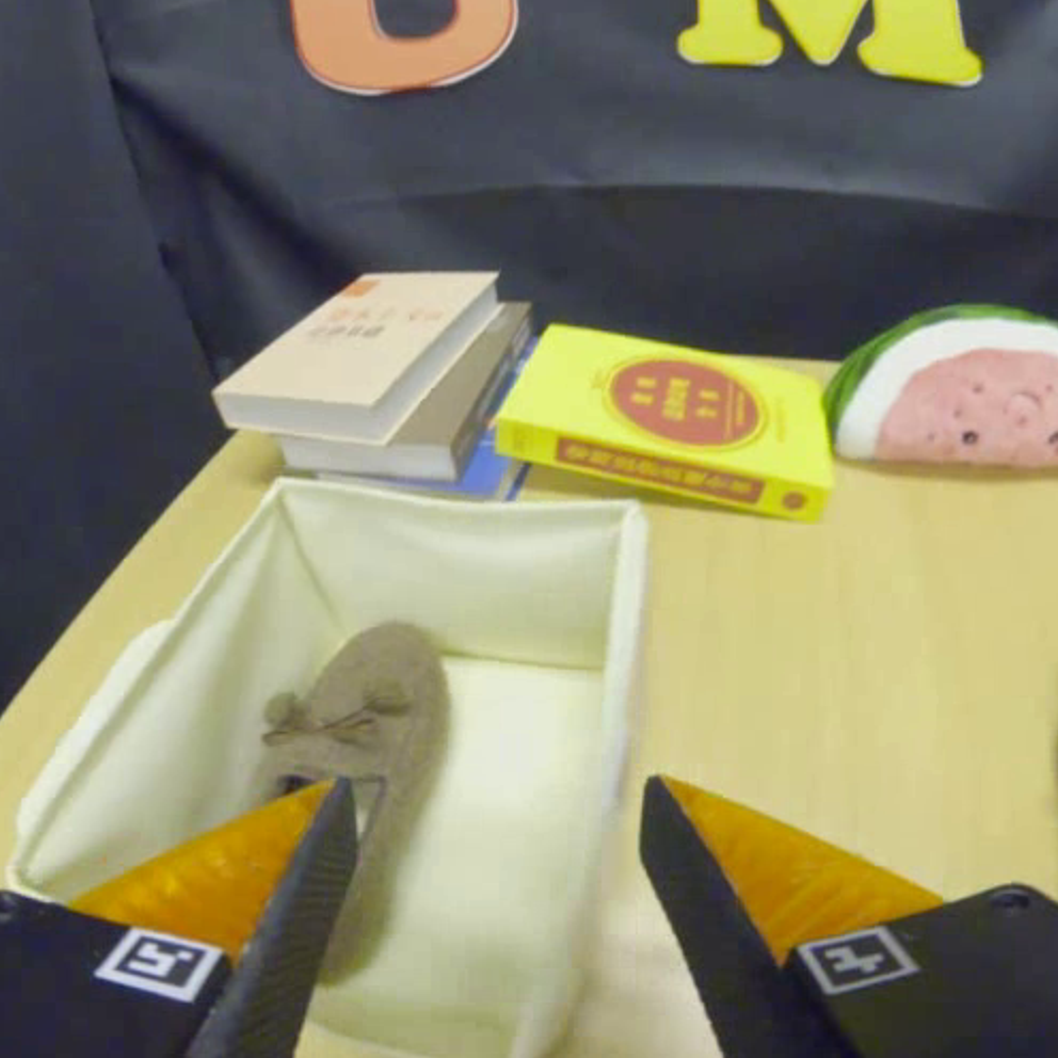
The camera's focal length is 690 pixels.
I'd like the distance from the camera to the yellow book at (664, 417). 535 millimeters.
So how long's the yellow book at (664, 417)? 263 millimeters.
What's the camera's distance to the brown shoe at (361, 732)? 309 millimeters.
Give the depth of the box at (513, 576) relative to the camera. 330 millimeters.
